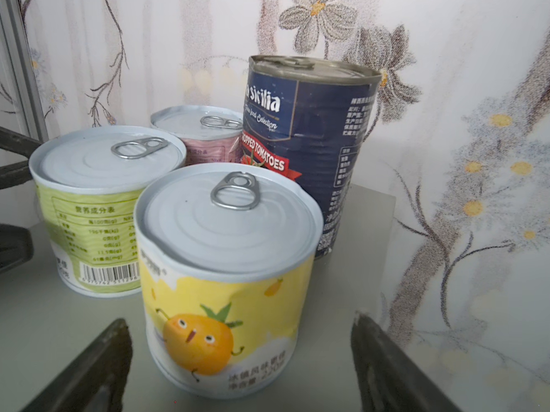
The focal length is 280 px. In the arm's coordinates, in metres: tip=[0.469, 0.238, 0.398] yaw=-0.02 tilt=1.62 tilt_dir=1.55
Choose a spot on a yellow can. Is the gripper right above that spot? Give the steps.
Yellow can: at (224, 280)
Spot straight below the gripper: (237, 335)
Gap right in the image: about -0.005 m
Gap up in the image: about -0.001 m
Image right, in the arm's axes = (cos(yaw), sin(yaw)) = (cos(-0.02), sin(-0.02)) = (1.000, -0.020)
Image up, in the arm's axes = (-sin(yaw), cos(yaw)) = (0.020, 1.000)
Move = gap right * image right + gap up * image up = -0.005 * (1.000, -0.020) + (-0.001) * (0.020, 1.000) = (-0.005, -0.001) m
Goal = tip + move = (0.469, 0.238) + (-0.005, -0.001) = (0.464, 0.237) m
Distance to move = sqrt((-0.005)^2 + (-0.001)^2) = 0.005 m
Lined up (within 0.02 m)? 0.005 < 0.02, so yes
